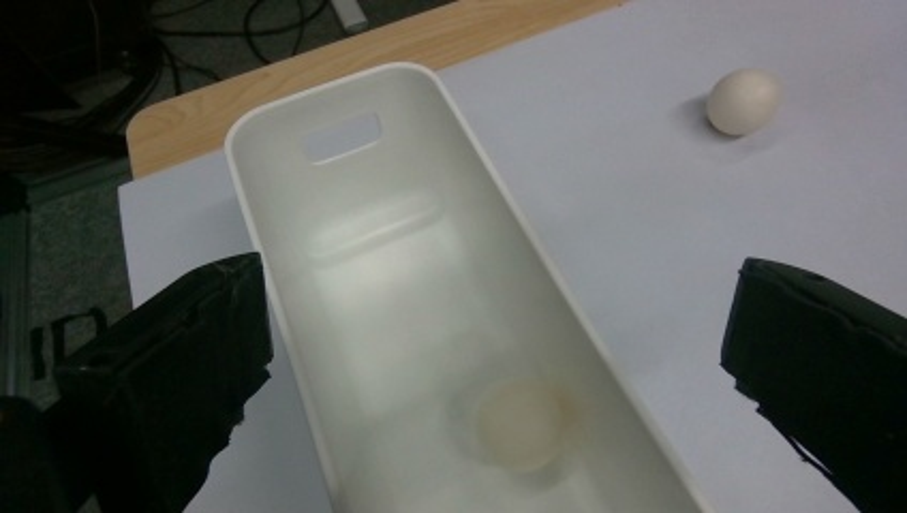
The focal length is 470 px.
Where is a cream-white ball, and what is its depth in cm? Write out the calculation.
Position in the image: (745, 97)
Edges: (722, 79), (766, 123)
Span in the image = sqrt((766 - 722)^2 + (123 - 79)^2) = 62 px
Actual span ≈ 3.8 cm
Distance = focal length * actual span / span in the image = 470 * 3.8 / 62 = 28.8 cm
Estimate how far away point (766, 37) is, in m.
0.348
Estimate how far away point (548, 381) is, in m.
0.223
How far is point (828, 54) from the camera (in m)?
0.337
